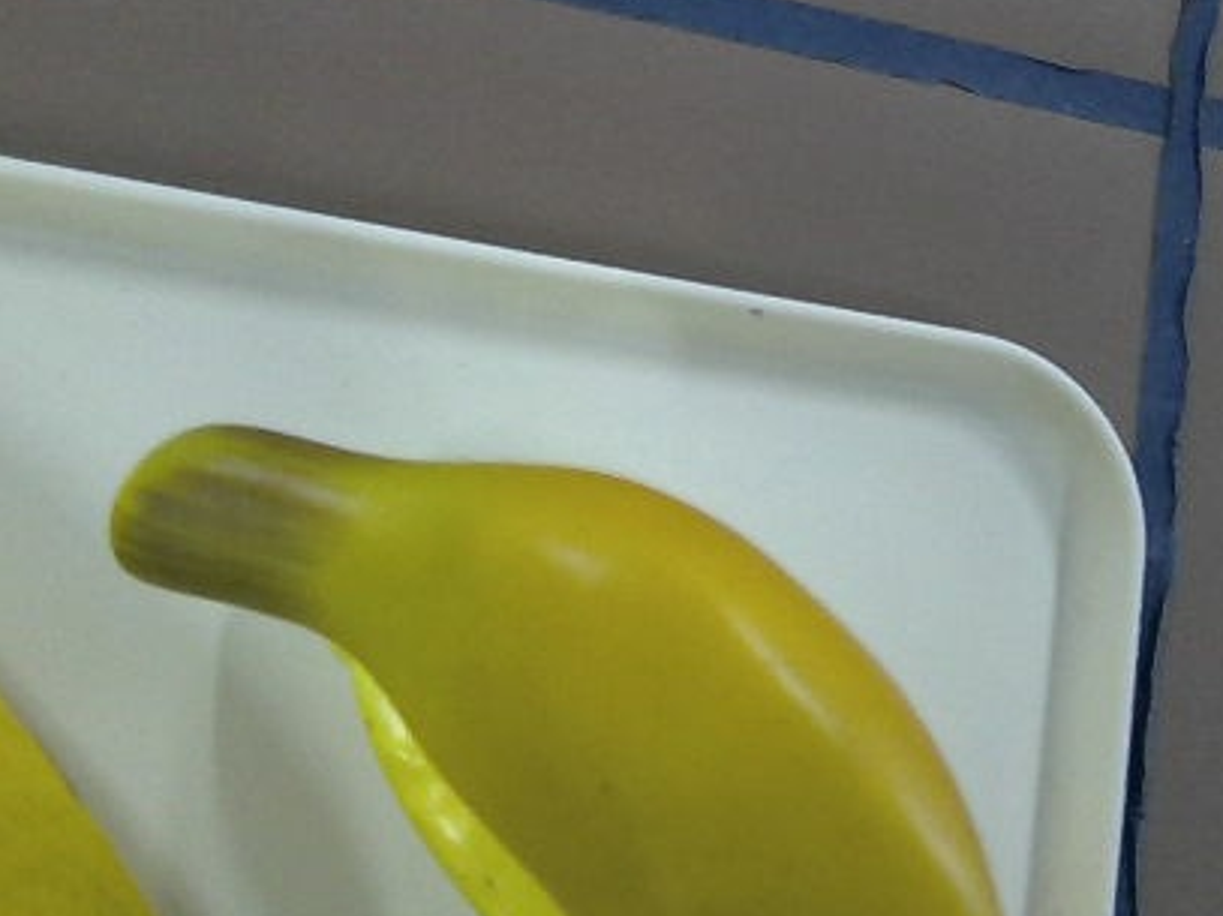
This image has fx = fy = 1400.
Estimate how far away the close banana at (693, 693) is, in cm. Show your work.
Actual size ≈ 3.6 cm
Edge pixels: (524, 862), (801, 587)
Size in the image = √((801 - 524)² + (862 - 587)²) = 390 px
Depth = focal length × actual size / size in the image = 1400 × 3.6 / 390 = 12.9 cm
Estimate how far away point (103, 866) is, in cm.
19.8
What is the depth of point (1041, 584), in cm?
24.9
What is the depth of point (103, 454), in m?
0.217
